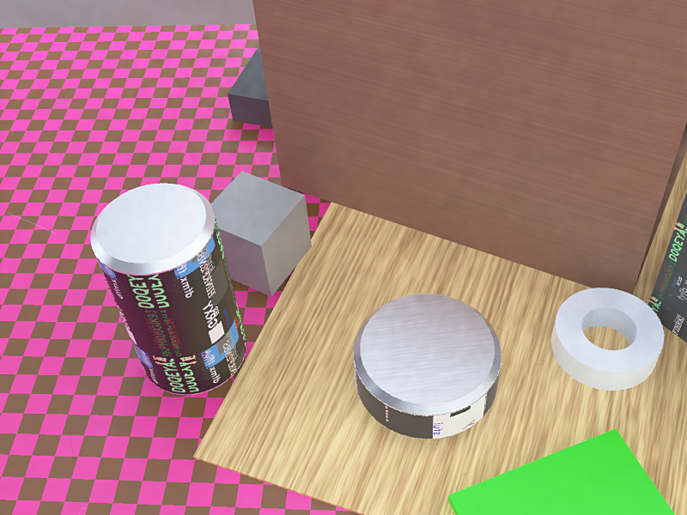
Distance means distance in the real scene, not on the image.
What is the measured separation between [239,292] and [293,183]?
3.97 inches

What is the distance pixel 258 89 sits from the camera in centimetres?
66.6

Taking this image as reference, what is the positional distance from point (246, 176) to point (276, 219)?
0.154 feet

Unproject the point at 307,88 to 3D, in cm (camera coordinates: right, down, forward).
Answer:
(-2.3, -10.9, 54.3)

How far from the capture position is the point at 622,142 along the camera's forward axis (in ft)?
1.50

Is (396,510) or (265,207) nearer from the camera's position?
(396,510)

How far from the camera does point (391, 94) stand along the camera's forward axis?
1.681 ft

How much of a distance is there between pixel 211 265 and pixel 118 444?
0.13 m

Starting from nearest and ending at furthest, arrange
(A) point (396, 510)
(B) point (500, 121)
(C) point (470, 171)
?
(A) point (396, 510) → (B) point (500, 121) → (C) point (470, 171)

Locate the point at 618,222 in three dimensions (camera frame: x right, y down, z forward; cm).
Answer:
(16.3, -2.1, 49.8)

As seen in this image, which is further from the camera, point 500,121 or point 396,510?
point 500,121

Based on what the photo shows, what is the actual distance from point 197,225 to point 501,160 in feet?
0.62

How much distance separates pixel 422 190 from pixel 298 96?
0.10m

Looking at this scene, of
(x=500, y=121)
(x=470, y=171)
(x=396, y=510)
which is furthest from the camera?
(x=470, y=171)

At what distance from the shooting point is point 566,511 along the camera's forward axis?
443 millimetres

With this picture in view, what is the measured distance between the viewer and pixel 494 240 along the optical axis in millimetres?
561

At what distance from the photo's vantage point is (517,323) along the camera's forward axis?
533mm

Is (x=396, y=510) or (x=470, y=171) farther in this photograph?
(x=470, y=171)

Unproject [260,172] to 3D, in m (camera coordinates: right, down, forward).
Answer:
(-0.063, -0.065, 0.643)

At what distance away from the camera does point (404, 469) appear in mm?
471

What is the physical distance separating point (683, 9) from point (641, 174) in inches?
4.09

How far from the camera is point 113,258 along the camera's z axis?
428mm

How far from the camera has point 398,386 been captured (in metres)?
0.47
